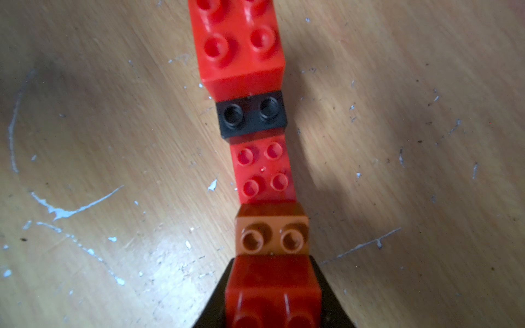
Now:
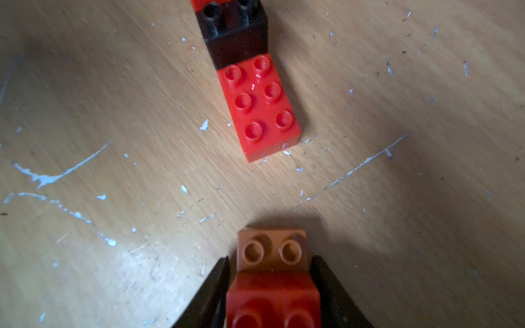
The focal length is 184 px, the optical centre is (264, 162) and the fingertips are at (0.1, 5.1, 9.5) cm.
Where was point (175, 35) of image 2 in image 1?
[192, 79]
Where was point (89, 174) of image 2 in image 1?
[102, 215]
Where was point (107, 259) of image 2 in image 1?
[116, 295]
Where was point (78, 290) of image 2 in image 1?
[91, 317]
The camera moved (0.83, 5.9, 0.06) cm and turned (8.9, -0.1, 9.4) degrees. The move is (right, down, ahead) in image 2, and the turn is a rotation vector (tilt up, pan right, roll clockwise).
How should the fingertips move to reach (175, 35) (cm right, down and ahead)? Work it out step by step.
Same point in image 1: (192, 79)
Lens distortion: small
With the camera's turn undone = (192, 79) rotated by (-8.9, 0.1, -9.4) degrees = (186, 123)
Disparity in y = 123 - 35 = 88 px
Pixels from centre = 123 - 162 = -39 px
Depth = (focal length × move down - pixels from centre × move ahead) / disparity = (184 × 5.9 - (-39) × 0.06) / 88 = (1085.6 - (-2.34)) / 88 = 1087.94 / 88 = 12.4 cm
Right of the camera ≈ -6.0 cm
Down from the camera ≈ -8.0 cm
Offset = (right, down, depth) - fingertips = (-6.0, -8.0, 12.4) - (0.1, 5.1, 9.5) = (-6.1, -13.1, 2.9) cm
Between the fingers? no
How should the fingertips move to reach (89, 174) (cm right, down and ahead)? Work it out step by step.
Same point in image 1: (102, 215)
Lens distortion: small
With the camera's turn undone = (102, 215) rotated by (-8.9, 0.1, -9.4) degrees = (105, 276)
Disparity in y = 276 - 174 = 102 px
Pixels from centre = 276 - 162 = 114 px
Depth = (focal length × move down - pixels from centre × move ahead) / disparity = (184 × 5.9 - 114 × 0.06) / 102 = (1085.6 - 6.84) / 102 = 1078.76 / 102 = 10.6 cm
Right of the camera = (x - centre x) × depth / focal length = (89 - 264) × 10.6 / 184 = -10.1 cm
Down from the camera = (y - centre y) × depth / focal length = (174 - 162) × 10.6 / 184 = 0.7 cm
Offset = (right, down, depth) - fingertips = (-10.1, 0.7, 10.6) - (0.1, 5.1, 9.5) = (-10.2, -4.4, 1.1) cm
Between the fingers? no
